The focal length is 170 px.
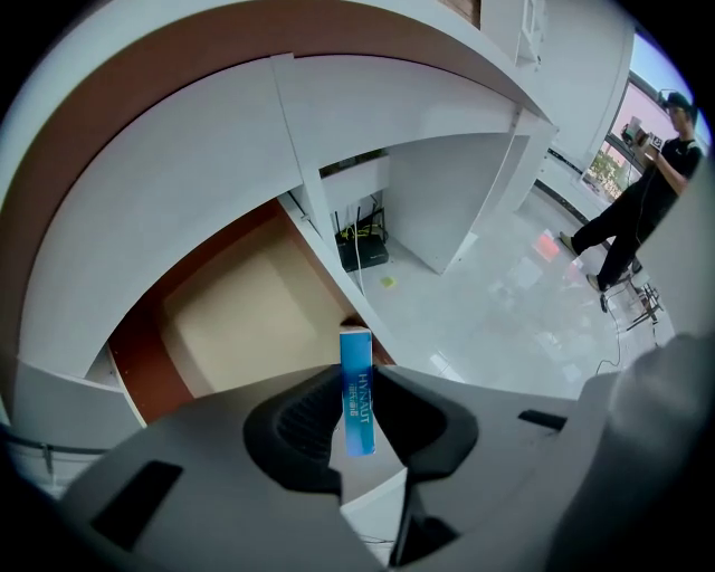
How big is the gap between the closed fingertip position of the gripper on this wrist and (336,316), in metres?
0.139

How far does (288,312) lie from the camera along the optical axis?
9.41 inches

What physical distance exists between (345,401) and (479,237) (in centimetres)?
137.7

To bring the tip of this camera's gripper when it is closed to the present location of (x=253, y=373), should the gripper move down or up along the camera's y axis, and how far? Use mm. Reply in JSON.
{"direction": "down", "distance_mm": 82}

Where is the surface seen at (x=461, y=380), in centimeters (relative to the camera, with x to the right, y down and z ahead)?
(47.4, 44.8, 66.6)

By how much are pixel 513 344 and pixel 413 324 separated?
22.85 inches

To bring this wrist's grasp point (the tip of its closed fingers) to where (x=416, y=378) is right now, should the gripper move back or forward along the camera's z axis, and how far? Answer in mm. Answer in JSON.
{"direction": "back", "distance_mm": 23}

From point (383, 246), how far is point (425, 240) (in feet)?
0.809

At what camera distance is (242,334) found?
8.82 inches

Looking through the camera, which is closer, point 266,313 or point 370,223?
point 266,313

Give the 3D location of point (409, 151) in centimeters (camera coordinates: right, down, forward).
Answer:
(20.6, -56.3, 59.4)

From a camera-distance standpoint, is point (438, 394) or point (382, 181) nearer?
point (438, 394)

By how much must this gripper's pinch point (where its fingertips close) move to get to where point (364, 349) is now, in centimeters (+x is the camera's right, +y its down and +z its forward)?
(-0.5, -1.0, 0.0)

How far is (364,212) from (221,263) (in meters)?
0.860

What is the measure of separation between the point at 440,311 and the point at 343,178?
802 millimetres

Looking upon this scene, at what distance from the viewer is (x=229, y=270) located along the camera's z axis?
0.770 feet

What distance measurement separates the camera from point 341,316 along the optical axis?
0.242m

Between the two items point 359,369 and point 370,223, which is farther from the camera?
point 370,223

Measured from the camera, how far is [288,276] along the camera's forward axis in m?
0.247

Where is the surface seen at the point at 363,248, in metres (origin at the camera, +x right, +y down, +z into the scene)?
(0.019, -0.217, 0.999)

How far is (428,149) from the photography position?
520 mm

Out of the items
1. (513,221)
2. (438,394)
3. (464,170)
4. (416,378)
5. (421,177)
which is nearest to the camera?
(438,394)

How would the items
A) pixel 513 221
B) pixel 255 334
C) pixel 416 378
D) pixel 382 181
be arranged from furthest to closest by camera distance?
pixel 513 221 → pixel 382 181 → pixel 255 334 → pixel 416 378

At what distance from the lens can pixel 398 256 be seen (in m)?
1.021

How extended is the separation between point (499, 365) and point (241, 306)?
1057 millimetres

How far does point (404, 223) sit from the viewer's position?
0.924 meters

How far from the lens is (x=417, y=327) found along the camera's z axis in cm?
80.3
